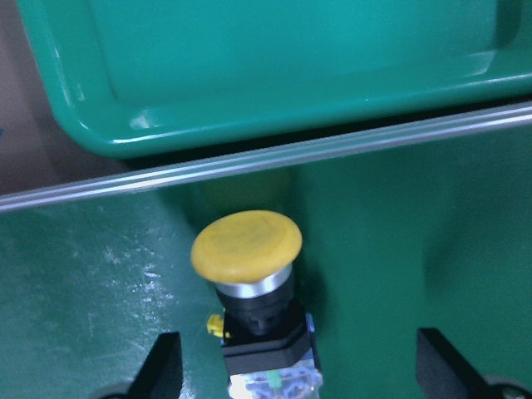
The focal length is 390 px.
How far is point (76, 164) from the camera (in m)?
0.214
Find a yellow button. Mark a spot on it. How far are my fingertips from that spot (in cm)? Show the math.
Where the fingertips would meet: at (296, 338), depth ≈ 16.0 cm
Yellow button: at (246, 245), depth ≈ 13.8 cm
Forward = object depth − fingertip depth = 13.8 − 16.0 = -2.2 cm
Right of the fingertips ≈ -1.9 cm
Down from the fingertips ≈ -4.1 cm
Total distance = √(forward² + right² + down²) = √((-2.2)² + (-1.9)² + (-4.1)²) = 5.0 cm
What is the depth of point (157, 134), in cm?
18.4
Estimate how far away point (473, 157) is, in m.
0.143
